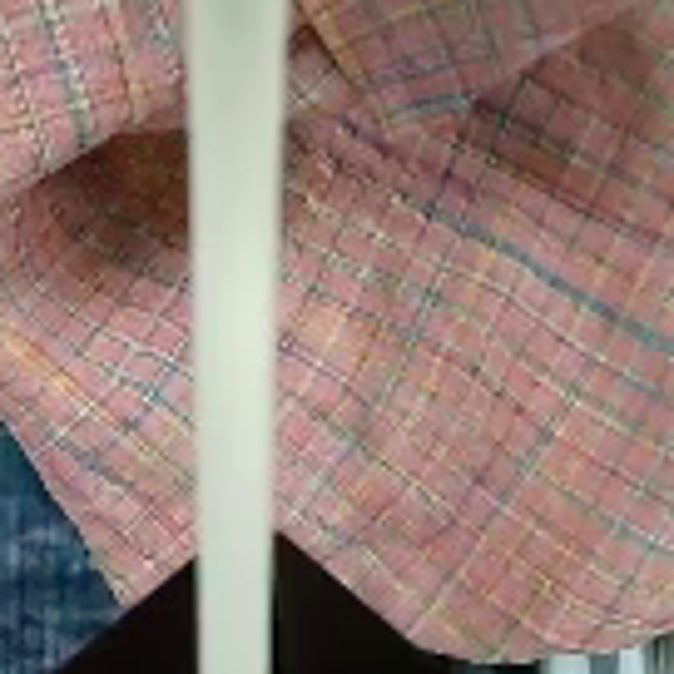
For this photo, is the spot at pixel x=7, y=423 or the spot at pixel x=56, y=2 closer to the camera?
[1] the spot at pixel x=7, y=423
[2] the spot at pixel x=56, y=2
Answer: 2
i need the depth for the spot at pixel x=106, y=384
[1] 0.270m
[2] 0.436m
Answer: 1
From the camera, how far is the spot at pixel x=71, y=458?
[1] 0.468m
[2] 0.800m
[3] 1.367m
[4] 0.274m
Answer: 4
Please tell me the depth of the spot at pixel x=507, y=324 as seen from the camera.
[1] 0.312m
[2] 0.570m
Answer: 1
